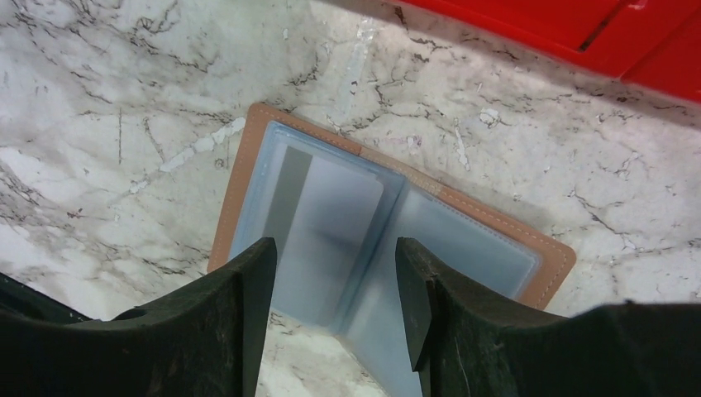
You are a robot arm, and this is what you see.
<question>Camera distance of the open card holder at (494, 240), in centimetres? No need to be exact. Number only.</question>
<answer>15</answer>
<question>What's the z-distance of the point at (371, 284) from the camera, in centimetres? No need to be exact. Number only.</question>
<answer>18</answer>
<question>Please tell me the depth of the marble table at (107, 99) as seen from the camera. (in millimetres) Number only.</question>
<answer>198</answer>
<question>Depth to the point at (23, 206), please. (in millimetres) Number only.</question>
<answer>237</answer>
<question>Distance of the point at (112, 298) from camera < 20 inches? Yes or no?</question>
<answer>Yes.</answer>
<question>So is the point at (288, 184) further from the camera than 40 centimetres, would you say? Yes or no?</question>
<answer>No.</answer>
